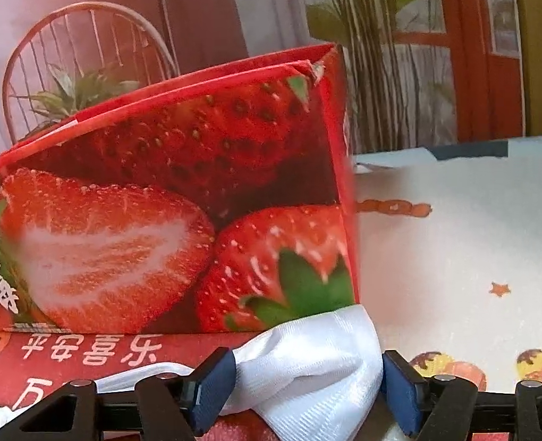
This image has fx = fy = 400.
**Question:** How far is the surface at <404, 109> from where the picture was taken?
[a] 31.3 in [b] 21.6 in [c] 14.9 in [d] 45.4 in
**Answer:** b

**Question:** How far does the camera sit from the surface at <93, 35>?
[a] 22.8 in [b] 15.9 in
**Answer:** a

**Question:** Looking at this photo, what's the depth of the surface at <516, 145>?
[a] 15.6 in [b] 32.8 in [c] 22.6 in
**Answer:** a

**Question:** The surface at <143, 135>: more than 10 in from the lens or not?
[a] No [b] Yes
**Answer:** a

